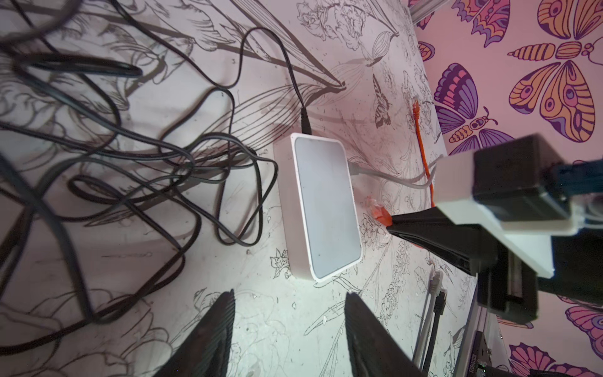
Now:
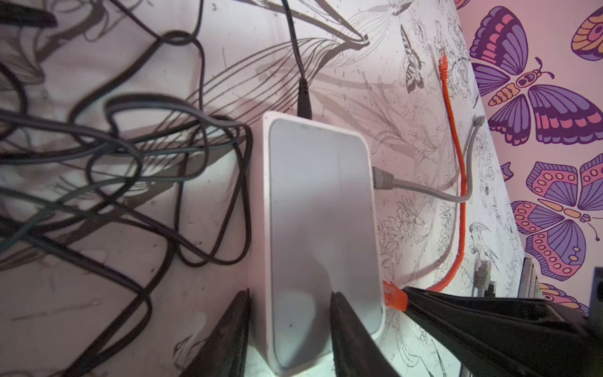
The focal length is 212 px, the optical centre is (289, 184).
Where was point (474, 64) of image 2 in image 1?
[437, 107]
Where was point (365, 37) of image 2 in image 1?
[342, 83]
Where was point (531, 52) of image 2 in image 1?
[480, 102]
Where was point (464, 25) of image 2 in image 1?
[429, 74]
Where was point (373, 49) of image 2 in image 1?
[349, 93]
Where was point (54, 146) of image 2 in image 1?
[132, 150]
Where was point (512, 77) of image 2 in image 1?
[466, 120]
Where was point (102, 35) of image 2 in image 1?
[163, 80]
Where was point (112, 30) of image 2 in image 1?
[169, 77]
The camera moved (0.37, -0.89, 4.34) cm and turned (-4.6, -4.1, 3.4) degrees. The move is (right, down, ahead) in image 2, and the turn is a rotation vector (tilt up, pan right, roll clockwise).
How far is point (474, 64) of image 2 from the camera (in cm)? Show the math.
In image 1: (437, 107)
Lens distortion: small, but non-square pixels can throw off triangulation
Estimated depth ~ 52.5 cm
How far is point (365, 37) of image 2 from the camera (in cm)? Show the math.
In image 1: (342, 83)
Lens distortion: small, but non-square pixels can throw off triangulation
Estimated depth ~ 20.8 cm
